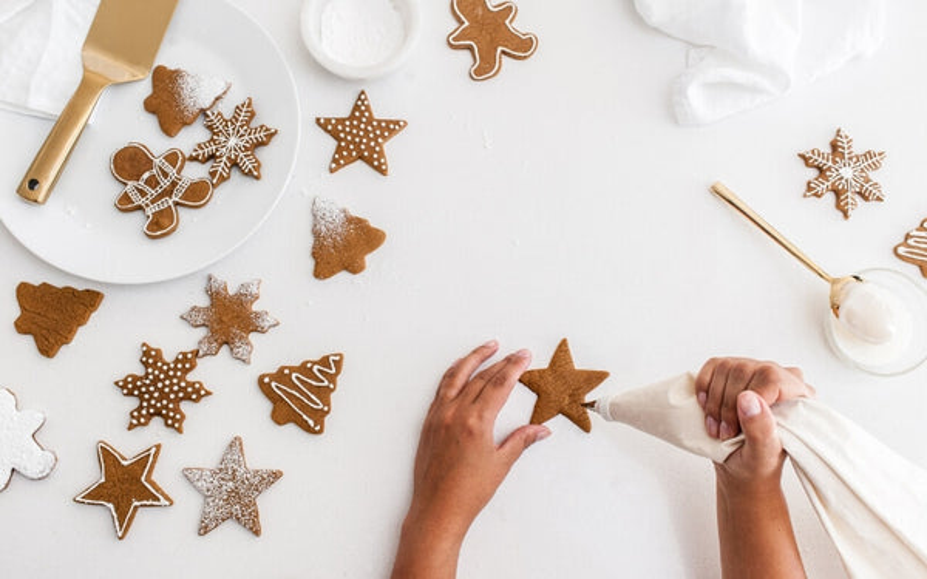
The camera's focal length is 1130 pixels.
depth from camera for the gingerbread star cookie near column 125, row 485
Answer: Approximately 86.5 cm.
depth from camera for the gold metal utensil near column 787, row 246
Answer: Approximately 91.3 cm.
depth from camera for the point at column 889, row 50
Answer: Approximately 95.4 cm.
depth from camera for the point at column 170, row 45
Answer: Approximately 89.1 cm.
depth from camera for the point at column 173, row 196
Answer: Approximately 87.8 cm.
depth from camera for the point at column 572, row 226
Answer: Approximately 92.2 cm.
